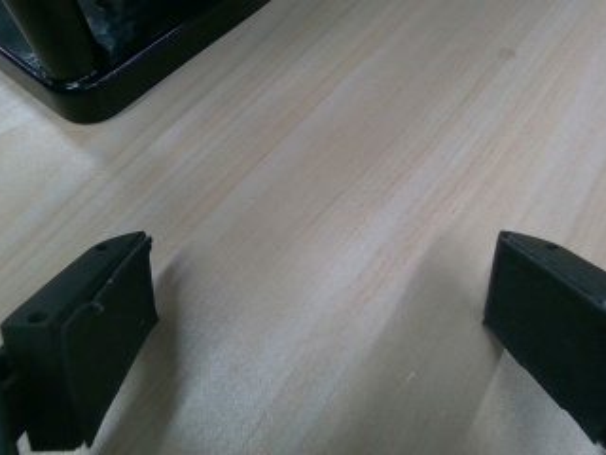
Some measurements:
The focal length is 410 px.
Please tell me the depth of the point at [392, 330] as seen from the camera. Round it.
10 centimeters.
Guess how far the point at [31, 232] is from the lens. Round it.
11 centimeters.
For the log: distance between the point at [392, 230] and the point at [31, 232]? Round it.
10 centimeters.
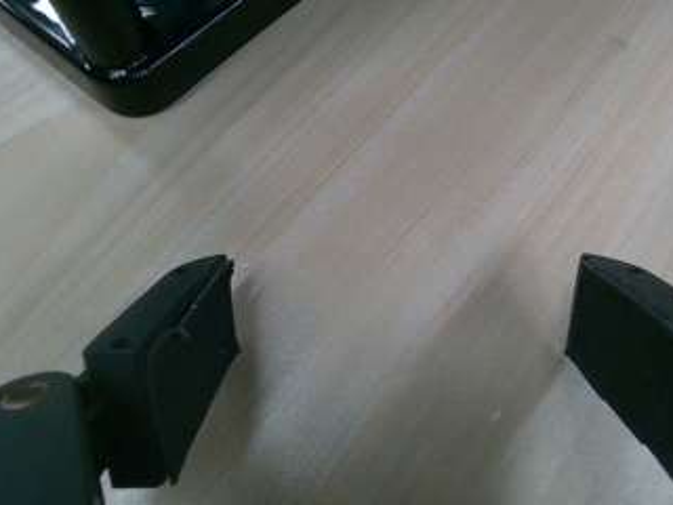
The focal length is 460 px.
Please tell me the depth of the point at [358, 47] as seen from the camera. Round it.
14 centimeters.
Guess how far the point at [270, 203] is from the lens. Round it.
12 centimeters.
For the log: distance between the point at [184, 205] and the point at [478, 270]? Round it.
8 centimeters.
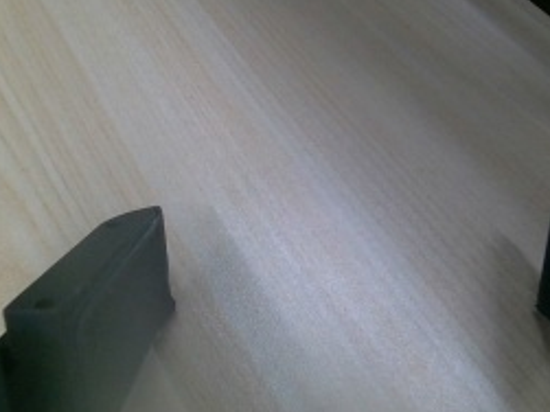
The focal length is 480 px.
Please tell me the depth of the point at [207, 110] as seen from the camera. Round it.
13 centimeters.
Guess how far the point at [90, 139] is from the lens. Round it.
13 centimeters.
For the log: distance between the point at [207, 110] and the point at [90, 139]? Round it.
3 centimeters.
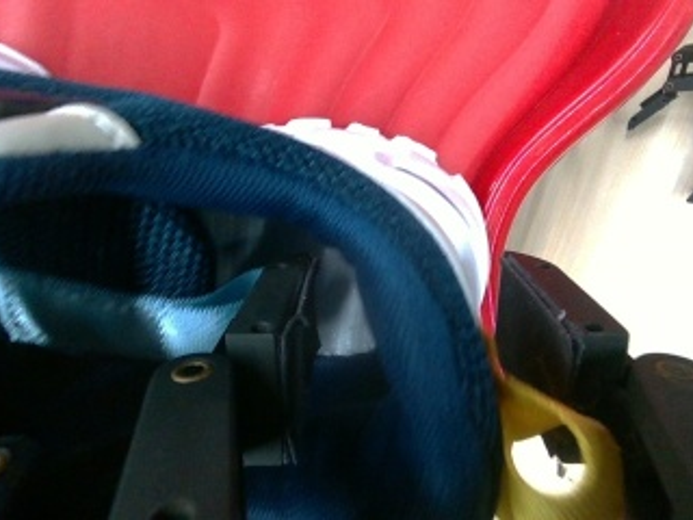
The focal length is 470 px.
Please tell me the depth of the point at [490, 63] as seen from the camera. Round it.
16 centimeters.
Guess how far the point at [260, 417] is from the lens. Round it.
8 centimeters.
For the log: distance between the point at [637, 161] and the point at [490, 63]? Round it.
33 centimeters.
